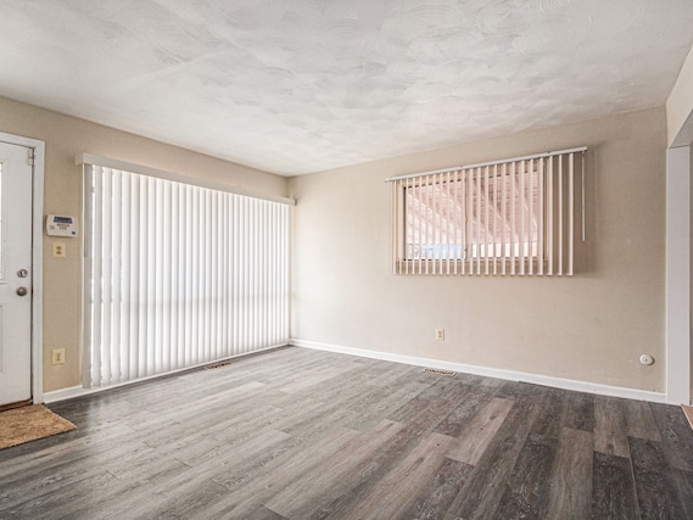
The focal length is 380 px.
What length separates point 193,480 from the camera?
2.03 m

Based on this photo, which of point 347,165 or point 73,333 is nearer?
point 73,333

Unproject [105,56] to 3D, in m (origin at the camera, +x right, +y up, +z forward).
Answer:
(-1.55, 1.30, 2.38)

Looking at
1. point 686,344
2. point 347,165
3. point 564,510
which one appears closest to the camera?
point 564,510

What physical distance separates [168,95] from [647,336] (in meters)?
4.47

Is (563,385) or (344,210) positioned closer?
(563,385)

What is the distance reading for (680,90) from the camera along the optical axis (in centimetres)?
277

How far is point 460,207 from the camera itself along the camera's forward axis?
13.8 ft

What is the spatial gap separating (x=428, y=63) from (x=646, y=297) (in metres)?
2.74

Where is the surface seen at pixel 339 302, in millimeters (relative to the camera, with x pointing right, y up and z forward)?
(-106, -582, 5179)

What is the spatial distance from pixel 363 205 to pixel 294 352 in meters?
2.17

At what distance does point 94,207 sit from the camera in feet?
11.3

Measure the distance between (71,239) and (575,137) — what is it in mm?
4747

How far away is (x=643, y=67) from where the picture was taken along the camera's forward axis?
2649 mm

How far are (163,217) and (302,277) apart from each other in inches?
85.1

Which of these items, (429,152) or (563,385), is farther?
(429,152)

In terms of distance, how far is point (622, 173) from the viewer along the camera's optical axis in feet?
11.3

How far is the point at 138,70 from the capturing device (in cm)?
257

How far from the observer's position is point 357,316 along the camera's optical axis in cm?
501

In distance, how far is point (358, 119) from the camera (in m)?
3.51

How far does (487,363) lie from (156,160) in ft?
13.6

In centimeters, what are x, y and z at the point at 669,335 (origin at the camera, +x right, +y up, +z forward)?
(266, -62, 322)

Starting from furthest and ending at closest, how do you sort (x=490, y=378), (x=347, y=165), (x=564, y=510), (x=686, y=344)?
(x=347, y=165) > (x=490, y=378) > (x=686, y=344) > (x=564, y=510)
